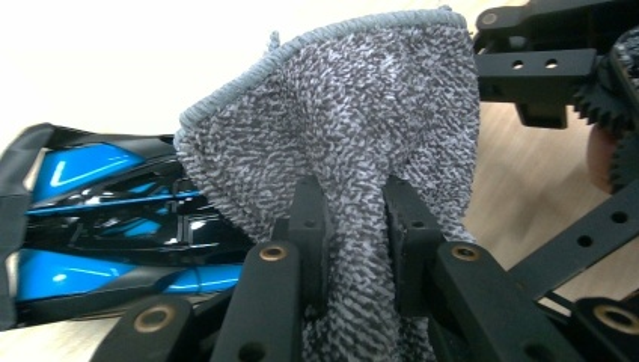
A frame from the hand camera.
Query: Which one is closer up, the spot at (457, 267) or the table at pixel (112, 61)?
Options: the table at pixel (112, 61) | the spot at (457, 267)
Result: the spot at (457, 267)
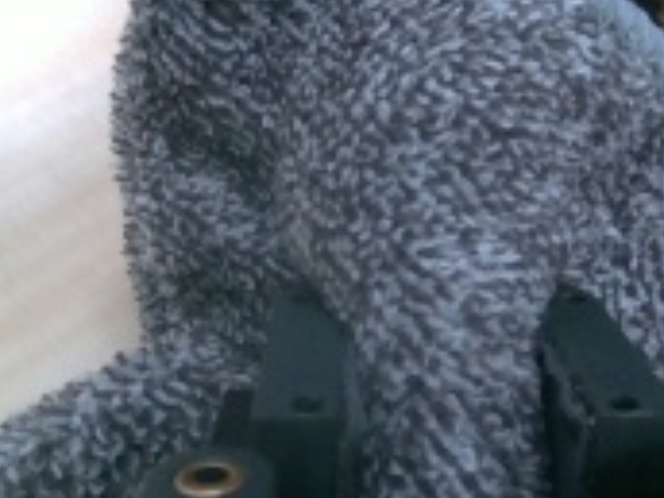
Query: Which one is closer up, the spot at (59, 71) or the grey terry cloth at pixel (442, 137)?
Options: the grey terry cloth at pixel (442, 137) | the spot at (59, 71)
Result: the grey terry cloth at pixel (442, 137)
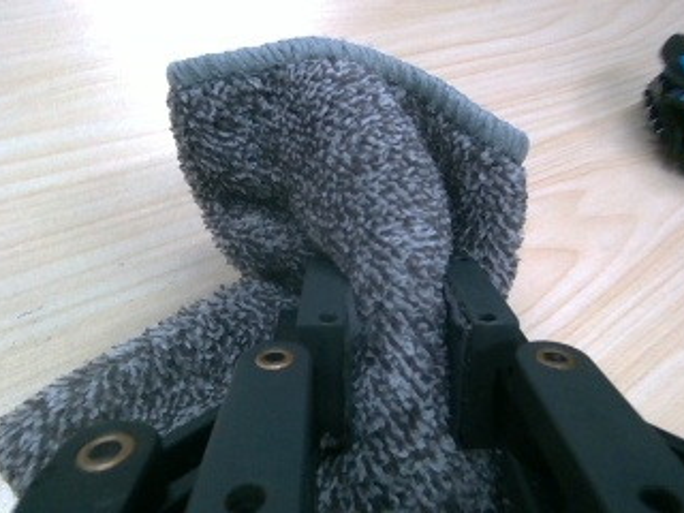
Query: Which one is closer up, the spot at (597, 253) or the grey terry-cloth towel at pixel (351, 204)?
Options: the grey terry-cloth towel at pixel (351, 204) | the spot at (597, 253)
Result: the grey terry-cloth towel at pixel (351, 204)
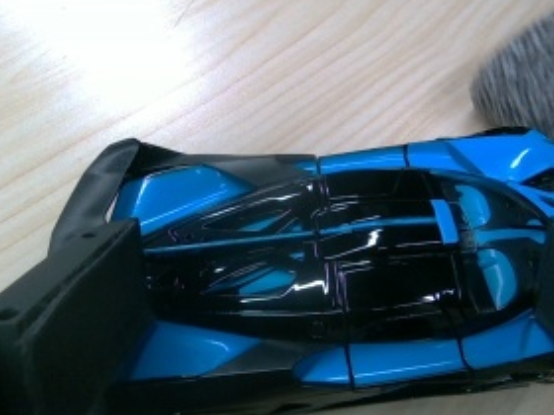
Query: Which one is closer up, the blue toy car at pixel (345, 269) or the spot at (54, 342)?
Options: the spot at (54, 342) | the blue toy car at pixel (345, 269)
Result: the spot at (54, 342)
